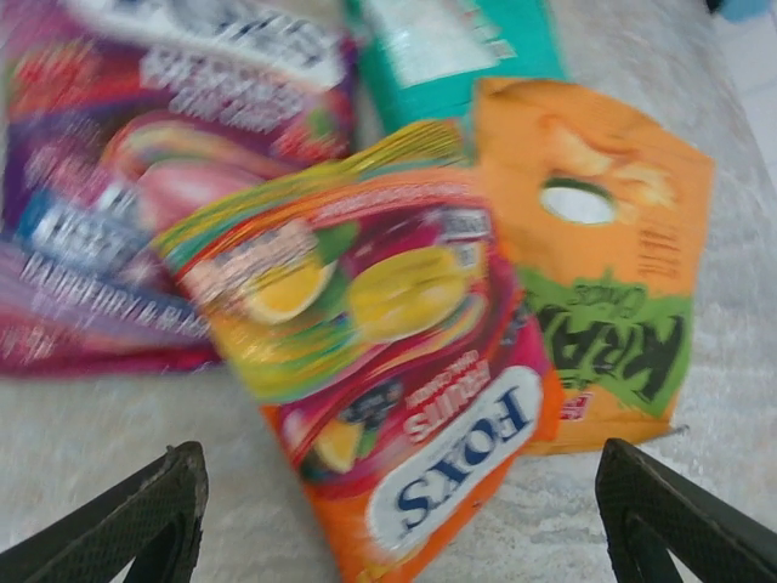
Query: Quick question: the red-and-yellow packet located at <357, 290> or the orange bag located at <597, 193>, which is farther from the gripper's fingertips?
Result: orange bag
Query: Which direction, right or left, gets the orange bag located at <597, 193> over to the teal packet located at <427, 49>?
Result: left
Query: Compared to the red-and-yellow packet located at <357, 290>, which way vertically is the teal packet located at <427, 49> in the image, down or up?
Result: up
